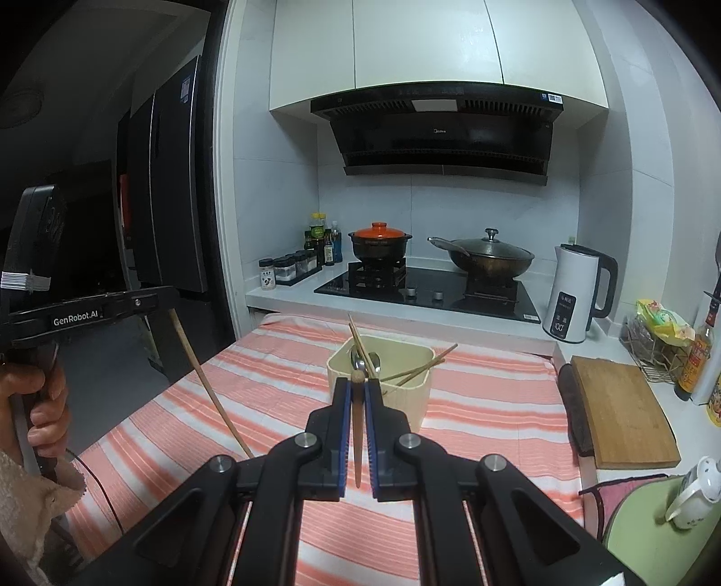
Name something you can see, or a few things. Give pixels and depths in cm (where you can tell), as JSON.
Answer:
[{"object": "small teapot", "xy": [694, 487]}, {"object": "wooden cutting board", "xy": [626, 410]}, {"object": "dark fridge", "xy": [171, 203], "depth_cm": 93.1}, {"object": "white kettle", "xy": [577, 293], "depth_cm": 52.7}, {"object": "cream utensil holder", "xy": [410, 399], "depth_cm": 38.8}]

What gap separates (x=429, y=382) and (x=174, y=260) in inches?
46.56

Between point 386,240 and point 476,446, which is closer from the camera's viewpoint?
point 476,446

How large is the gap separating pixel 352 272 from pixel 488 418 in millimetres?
735

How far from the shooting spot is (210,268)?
911 mm

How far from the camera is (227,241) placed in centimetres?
85.7

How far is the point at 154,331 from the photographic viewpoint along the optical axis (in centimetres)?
143.0

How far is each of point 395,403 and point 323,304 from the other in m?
0.510

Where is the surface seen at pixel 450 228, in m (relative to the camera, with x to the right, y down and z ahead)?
(0.425, -0.371, 1.153)

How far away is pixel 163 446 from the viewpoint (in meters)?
0.383

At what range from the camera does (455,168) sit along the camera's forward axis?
1037 millimetres

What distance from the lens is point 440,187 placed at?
1098 mm

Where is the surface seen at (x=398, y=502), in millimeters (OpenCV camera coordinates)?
(60, 269, 320)

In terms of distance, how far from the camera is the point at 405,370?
1.676 feet

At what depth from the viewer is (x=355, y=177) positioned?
1232mm

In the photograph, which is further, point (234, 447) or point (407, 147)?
point (407, 147)

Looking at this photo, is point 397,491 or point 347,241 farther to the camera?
point 347,241

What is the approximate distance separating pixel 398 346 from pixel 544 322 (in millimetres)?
472
